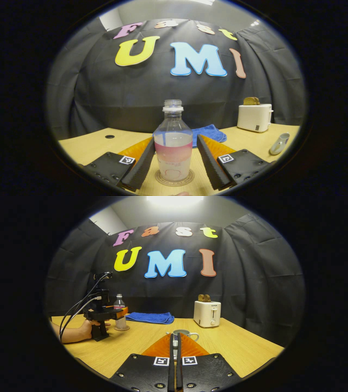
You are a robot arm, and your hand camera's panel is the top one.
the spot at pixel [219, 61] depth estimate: 0.511 metres
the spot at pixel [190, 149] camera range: 0.125 metres
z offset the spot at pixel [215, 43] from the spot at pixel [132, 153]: 0.455 metres
